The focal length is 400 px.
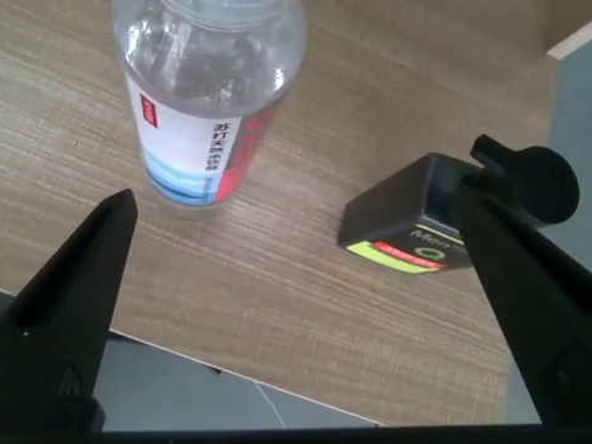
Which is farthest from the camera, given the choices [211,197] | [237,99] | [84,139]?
[84,139]

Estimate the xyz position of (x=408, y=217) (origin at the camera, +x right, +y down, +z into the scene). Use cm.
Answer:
(5.3, -0.2, 19.8)

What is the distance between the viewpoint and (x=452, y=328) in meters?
0.29

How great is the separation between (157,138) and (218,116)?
0.114 ft

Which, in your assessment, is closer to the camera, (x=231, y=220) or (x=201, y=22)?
(x=201, y=22)

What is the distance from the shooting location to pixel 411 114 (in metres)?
0.33

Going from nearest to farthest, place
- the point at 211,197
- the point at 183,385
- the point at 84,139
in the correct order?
the point at 211,197 < the point at 84,139 < the point at 183,385

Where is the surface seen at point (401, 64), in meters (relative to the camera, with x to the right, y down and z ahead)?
(0.084, -0.126, 0.330)

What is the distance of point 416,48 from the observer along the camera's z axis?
338mm

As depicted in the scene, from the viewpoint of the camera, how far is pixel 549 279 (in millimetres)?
90

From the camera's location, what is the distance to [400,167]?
12.26 inches

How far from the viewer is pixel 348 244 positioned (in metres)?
0.27

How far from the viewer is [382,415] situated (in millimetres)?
263

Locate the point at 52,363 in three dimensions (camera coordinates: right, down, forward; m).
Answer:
(-0.043, 0.025, 0.067)

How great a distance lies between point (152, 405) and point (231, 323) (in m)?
0.80

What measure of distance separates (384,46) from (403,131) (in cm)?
7.3

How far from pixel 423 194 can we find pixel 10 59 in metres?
0.26

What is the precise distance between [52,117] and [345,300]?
0.23 meters

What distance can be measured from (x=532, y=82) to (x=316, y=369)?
310 millimetres

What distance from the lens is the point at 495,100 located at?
352 mm

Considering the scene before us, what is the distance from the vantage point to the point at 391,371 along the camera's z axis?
0.896 feet

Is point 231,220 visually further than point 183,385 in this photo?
No

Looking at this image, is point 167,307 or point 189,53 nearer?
point 189,53
